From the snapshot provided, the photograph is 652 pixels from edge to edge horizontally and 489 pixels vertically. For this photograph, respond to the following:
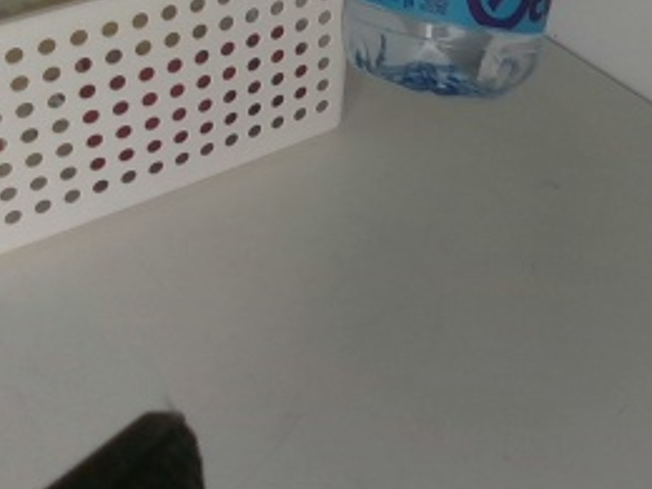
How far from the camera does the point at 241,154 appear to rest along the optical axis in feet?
2.220

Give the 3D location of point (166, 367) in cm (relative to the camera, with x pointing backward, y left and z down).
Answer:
(-57.5, 7.7, 6.0)

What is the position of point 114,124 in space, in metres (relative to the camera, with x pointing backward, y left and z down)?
(-0.599, 0.107, -0.062)

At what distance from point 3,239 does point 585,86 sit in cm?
40.4

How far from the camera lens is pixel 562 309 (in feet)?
1.991

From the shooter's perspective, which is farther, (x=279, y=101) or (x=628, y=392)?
(x=279, y=101)

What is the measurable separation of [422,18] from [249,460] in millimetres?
265

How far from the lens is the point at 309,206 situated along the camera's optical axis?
676 mm

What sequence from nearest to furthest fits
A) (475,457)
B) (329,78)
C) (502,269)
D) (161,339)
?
(475,457) < (161,339) < (502,269) < (329,78)

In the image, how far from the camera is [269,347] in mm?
585

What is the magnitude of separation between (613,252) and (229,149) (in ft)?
0.757

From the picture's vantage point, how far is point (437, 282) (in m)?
0.625

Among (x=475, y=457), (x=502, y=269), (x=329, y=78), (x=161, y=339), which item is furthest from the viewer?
(x=329, y=78)

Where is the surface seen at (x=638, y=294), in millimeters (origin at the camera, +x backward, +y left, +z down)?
(-616, -173, 28)

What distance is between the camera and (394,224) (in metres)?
0.662

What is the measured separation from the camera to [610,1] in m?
0.727

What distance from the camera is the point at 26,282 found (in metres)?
0.620

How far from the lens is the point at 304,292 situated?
0.617 metres

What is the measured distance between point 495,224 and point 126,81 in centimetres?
22.4

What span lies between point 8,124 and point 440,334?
23.5 centimetres

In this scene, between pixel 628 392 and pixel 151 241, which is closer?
pixel 628 392

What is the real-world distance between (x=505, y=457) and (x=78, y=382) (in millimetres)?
207

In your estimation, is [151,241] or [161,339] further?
[151,241]
